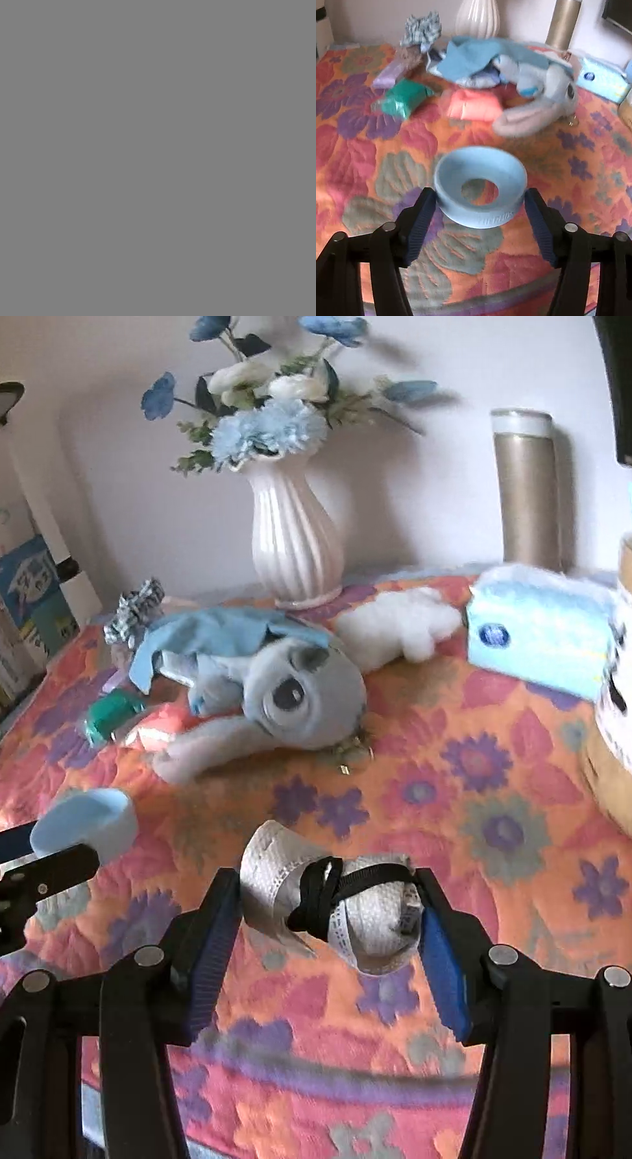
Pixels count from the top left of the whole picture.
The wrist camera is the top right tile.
estimated width of the coral pouch near (472, 104) = 3 cm
closer to viewer the green pouch near (402, 98) vs the white vase near (478, 11) = the green pouch
the checked scrunchie near (422, 30) camera range = 16 cm
